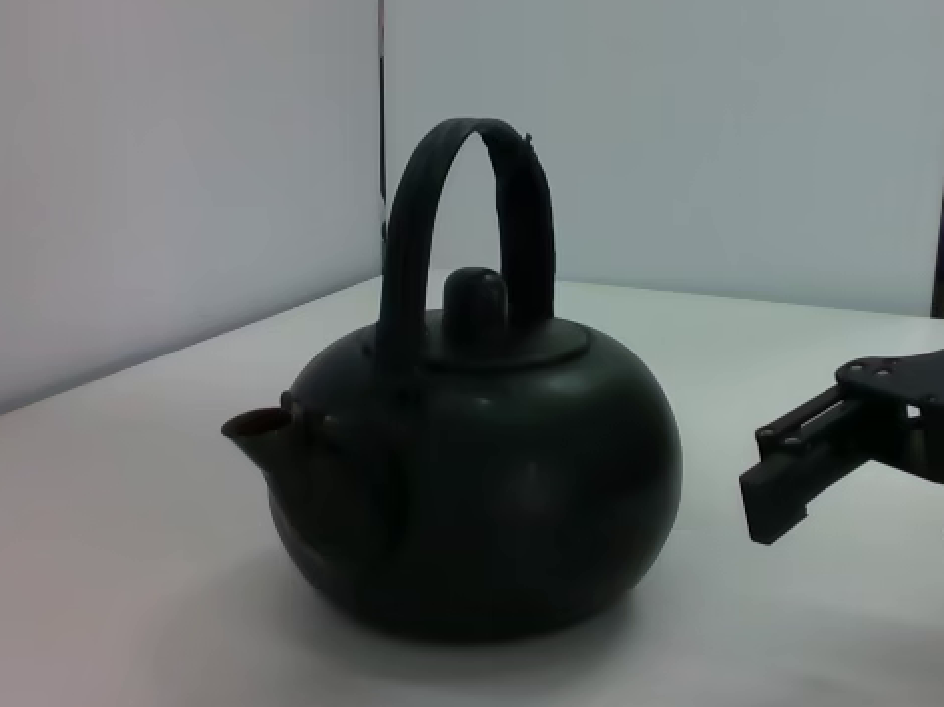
Listing them left to right as the camera sees them, which should I name first, the spout or the teapot? The spout
Suppose a half-photo thumbnail must include the spout. Which half, left or right, should it show? Left
